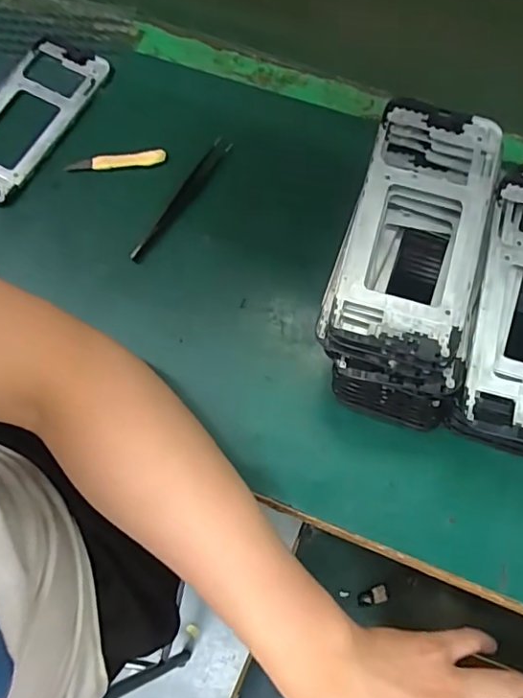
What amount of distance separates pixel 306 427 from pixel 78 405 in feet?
0.48

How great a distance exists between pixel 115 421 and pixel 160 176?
22.3 cm

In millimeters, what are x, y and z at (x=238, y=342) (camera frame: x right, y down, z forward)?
(-16, -4, 400)

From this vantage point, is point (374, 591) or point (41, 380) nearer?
point (41, 380)

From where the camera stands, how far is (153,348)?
40.8 cm

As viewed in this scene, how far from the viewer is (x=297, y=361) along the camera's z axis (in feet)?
1.26

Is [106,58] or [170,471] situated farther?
[106,58]

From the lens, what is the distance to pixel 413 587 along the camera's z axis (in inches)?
17.80

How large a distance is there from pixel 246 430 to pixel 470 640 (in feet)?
0.66

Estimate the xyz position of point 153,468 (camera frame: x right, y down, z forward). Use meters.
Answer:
(-0.061, 0.069, 0.310)

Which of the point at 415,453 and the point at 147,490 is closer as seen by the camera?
the point at 147,490

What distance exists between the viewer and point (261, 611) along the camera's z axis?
0.979 ft

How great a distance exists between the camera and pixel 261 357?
392 millimetres

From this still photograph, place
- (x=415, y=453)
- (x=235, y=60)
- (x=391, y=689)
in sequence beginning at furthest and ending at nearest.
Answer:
(x=235, y=60), (x=415, y=453), (x=391, y=689)

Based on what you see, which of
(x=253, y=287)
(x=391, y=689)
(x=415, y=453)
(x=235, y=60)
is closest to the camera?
(x=391, y=689)

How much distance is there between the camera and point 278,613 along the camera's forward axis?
0.30 m

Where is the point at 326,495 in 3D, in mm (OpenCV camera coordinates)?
(43, 97, 349)

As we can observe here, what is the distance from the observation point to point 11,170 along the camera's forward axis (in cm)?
46.2

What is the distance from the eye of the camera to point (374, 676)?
0.30m

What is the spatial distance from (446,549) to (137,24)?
1.659ft

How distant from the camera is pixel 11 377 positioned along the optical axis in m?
0.31

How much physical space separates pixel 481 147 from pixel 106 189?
289mm

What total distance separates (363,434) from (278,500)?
72mm
